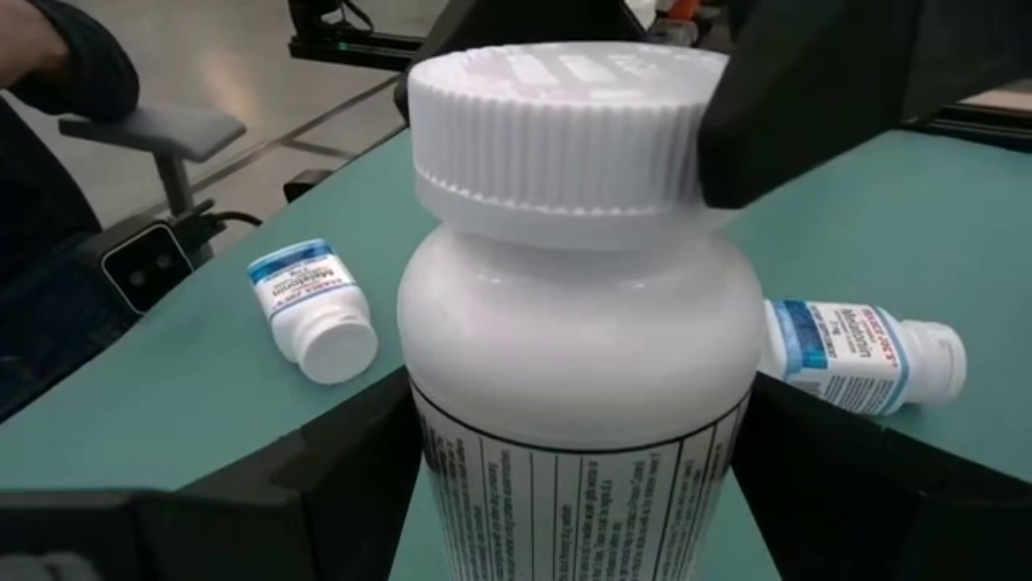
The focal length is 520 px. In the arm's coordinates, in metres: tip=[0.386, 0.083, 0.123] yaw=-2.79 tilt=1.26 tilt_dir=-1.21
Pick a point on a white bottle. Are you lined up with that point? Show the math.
White bottle: pixel (582, 305)
Spot straight below the gripper: (568, 381)
Gap right in the image ~ -0.001 m
Gap up in the image ~ -0.021 m, after correcting for the viewing angle (in raw pixels, the point is above the landing spot)
Image right, in the arm's axes = (cos(yaw), sin(yaw)) = (cos(-2.79), sin(-2.79)) = (-0.939, -0.344)
Image up, in the arm's axes = (-sin(yaw), cos(yaw)) = (0.344, -0.939)
Move = gap right * image right + gap up * image up = -0.001 * (-0.939, -0.344) + (-0.021) * (0.344, -0.939) = (-0.006, 0.020) m
New position = tip + move = (0.386, 0.083) + (-0.006, 0.020) = (0.380, 0.103) m
Length of the move = sqrt((-0.006)**2 + 0.020**2) = 0.021 m
Lined up (within 0.02 m)? 0.021 >= 0.02, so no
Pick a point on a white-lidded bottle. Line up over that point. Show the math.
White-lidded bottle: pixel (310, 296)
Spot straight below the gripper: (568, 381)
Gap right in the image ~ -0.121 m
Gap up in the image ~ 0.135 m
Image right, in the arm's axes = (cos(yaw), sin(yaw)) = (cos(-2.79), sin(-2.79)) = (-0.939, -0.344)
Image up, in the arm's axes = (-sin(yaw), cos(yaw)) = (0.344, -0.939)
Move = gap right * image right + gap up * image up = -0.121 * (-0.939, -0.344) + 0.135 * (0.344, -0.939) = (0.160, -0.085) m
New position = tip + move = (0.386, 0.083) + (0.160, -0.085) = (0.546, -0.002) m
Length of the move = sqrt(0.160**2 + (-0.085)**2) = 0.181 m
Lined up before the move (within 0.02 m)? 0.181 >= 0.02, so no
